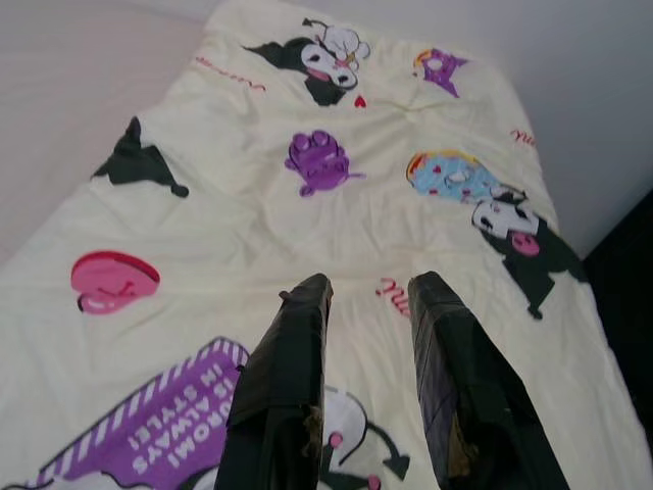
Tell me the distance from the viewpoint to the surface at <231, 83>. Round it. 62 cm
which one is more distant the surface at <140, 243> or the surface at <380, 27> The surface at <380, 27>
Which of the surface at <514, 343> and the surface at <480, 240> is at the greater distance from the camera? The surface at <480, 240>
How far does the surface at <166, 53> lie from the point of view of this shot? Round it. 77 cm
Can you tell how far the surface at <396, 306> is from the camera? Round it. 40 cm
